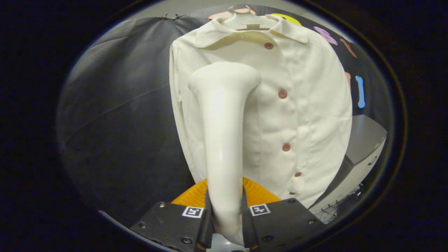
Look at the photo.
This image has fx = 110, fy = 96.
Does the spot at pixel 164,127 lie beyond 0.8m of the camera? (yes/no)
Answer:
No.
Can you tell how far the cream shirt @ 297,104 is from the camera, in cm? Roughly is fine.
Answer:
16cm.
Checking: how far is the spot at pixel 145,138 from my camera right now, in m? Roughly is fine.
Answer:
0.32m.
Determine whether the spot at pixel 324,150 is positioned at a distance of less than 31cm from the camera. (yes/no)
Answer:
Yes.
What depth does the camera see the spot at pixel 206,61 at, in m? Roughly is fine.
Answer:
0.17m.
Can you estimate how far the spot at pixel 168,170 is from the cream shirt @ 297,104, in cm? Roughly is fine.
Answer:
45cm.
